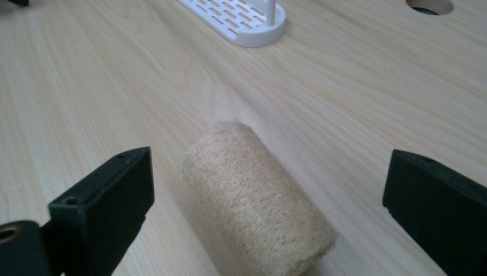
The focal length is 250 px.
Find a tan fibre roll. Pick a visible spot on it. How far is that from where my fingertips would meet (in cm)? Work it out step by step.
Where the fingertips would meet: at (262, 152), depth ~ 11.2 cm
Tan fibre roll: at (259, 204), depth ~ 11.2 cm
Ahead = object depth - fingertip depth = 11.2 - 11.2 = 0.0 cm
Right of the fingertips ~ -0.2 cm
Down from the fingertips ~ 2.3 cm
Distance = sqrt(ahead**2 + right**2 + down**2) = sqrt(0.0**2 + (-0.2)**2 + 2.3**2) = 2.3 cm
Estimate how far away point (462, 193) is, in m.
0.062
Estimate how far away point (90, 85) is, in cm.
22.6
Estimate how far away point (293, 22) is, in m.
0.271
